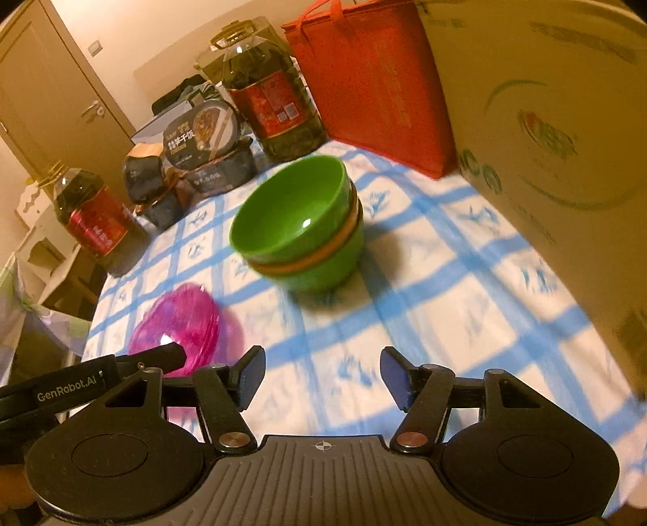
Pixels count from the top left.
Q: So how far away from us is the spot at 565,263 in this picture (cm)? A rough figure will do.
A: roughly 23 cm
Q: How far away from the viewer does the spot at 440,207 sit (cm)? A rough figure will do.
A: roughly 38 cm
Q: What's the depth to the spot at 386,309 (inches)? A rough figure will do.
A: roughly 13 in
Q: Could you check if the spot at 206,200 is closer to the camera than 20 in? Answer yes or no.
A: no
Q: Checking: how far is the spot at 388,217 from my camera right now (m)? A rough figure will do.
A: roughly 0.41 m
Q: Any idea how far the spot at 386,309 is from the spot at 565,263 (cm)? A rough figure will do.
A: roughly 20 cm
